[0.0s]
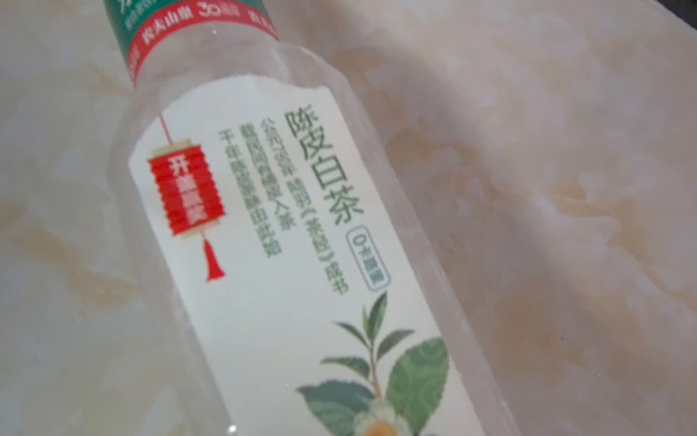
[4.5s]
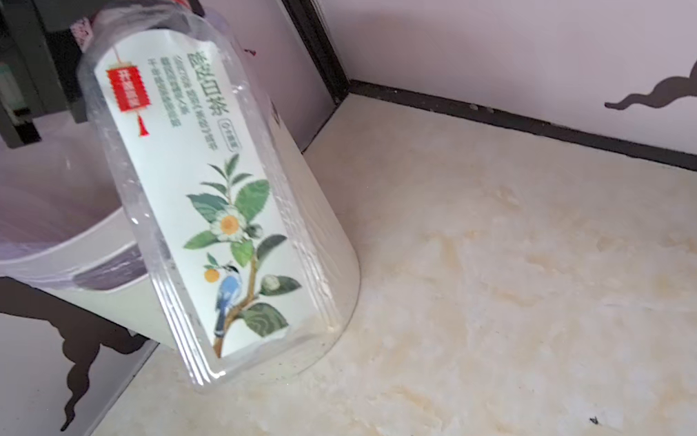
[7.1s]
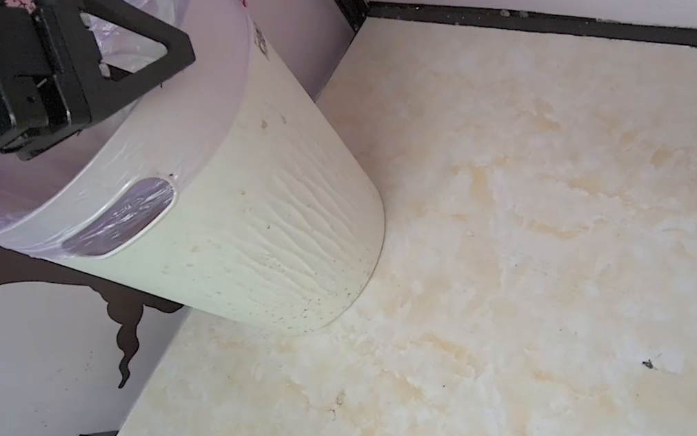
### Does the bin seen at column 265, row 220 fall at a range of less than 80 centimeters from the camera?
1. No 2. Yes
2. Yes

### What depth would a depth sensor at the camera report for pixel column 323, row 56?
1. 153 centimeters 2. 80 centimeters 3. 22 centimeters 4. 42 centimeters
2. 80 centimeters

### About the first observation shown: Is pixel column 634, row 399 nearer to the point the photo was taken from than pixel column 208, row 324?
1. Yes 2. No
2. No

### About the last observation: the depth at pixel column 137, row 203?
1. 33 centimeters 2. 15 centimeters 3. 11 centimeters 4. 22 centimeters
1. 33 centimeters

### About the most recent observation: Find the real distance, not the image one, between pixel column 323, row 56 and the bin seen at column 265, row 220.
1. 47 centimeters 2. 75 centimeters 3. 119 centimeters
1. 47 centimeters

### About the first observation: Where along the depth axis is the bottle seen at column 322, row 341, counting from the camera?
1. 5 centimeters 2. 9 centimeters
2. 9 centimeters

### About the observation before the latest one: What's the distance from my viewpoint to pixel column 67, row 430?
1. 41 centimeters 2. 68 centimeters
2. 68 centimeters

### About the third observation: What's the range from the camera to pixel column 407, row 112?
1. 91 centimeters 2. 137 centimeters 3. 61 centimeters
3. 61 centimeters

